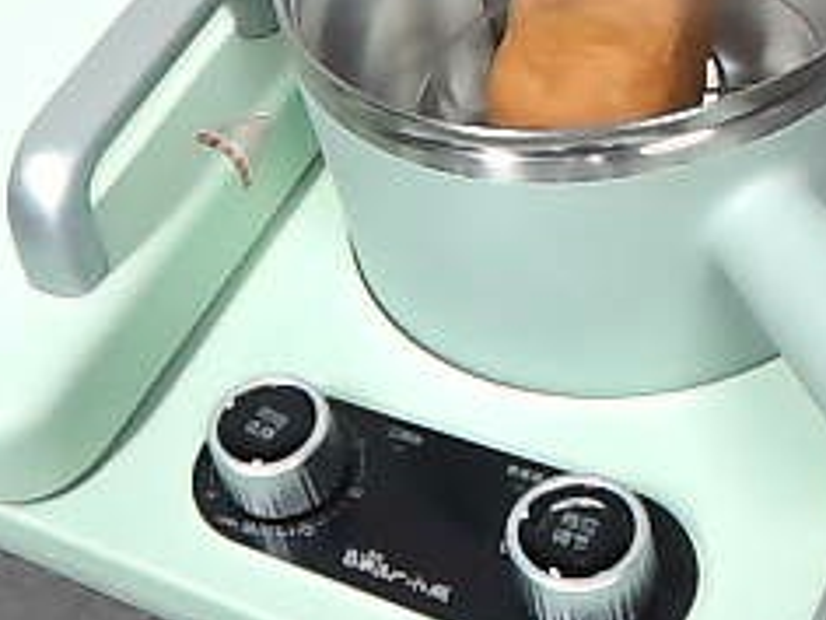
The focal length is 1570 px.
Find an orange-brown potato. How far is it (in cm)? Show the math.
Pixel: (607, 40)
Opposite edges: (509, 14), (712, 14)
Size in the image = 712 − 509 = 203 px
True size ≈ 4.9 cm
Distance = focal length × true size / size in the image = 1570 × 4.9 / 203 = 37.9 cm
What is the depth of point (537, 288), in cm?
37.9
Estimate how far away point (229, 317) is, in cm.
46.0
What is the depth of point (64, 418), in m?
0.422
